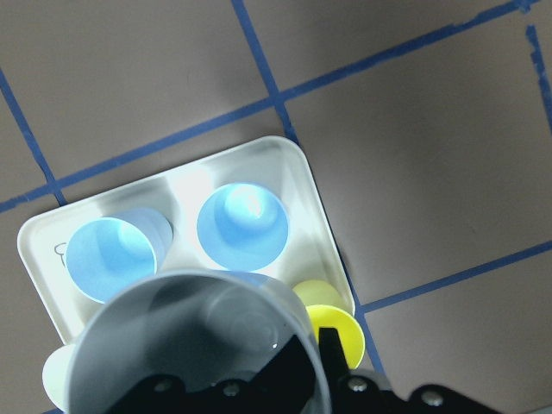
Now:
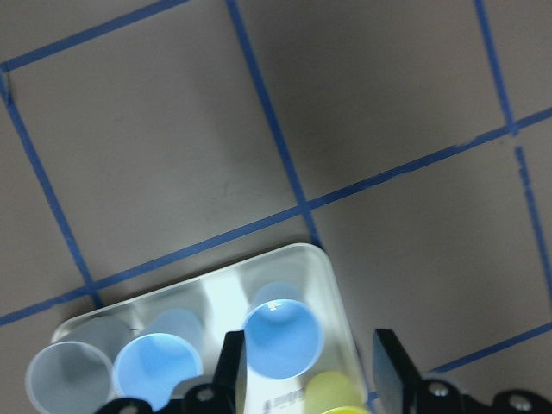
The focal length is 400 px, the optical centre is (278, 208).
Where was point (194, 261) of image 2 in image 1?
[159, 159]
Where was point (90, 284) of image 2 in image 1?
[53, 182]
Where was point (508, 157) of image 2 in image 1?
[517, 37]
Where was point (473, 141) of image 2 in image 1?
[476, 17]
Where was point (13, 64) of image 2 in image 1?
out of view
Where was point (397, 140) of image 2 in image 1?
[383, 17]
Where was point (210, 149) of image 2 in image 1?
[170, 30]
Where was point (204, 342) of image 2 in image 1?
[173, 247]
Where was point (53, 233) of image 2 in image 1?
[11, 126]
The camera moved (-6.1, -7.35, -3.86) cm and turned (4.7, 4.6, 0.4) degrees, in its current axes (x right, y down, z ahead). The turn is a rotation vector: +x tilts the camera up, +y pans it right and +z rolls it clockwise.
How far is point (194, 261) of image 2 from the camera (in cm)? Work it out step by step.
Same point in image 1: (159, 159)
Lens distortion: small
Without the rotation = (159, 159) rotated by (-4.7, -4.6, -0.4) degrees = (124, 192)
Parallax in x = 124 − 194 = -70 px
Pixels from centre = 124 − 278 = -154 px
Depth = (focal length × move right − pixels from centre × move ahead) ÷ parallax = (400 × (-6.1) − (-154) × (-3.86)) ÷ (-70) = (-2440 − 594.44) ÷ (-70) = -3034.44 ÷ (-70) = 43.3 cm
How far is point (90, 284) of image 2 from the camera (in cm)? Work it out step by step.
Same point in image 1: (53, 182)
Lens distortion: small
Without the rotation = (53, 182) rotated by (-4.7, -4.6, -0.4) degrees = (9, 216)
Parallax in x = 9 − 90 = -81 px
Pixels from centre = 9 − 278 = -269 px
Depth = (focal length × move right − pixels from centre × move ahead) ÷ parallax = (400 × (-6.1) − (-269) × (-3.86)) ÷ (-81) = (-2440 − 1038.34) ÷ (-81) = -3478.34 ÷ (-81) = 42.9 cm
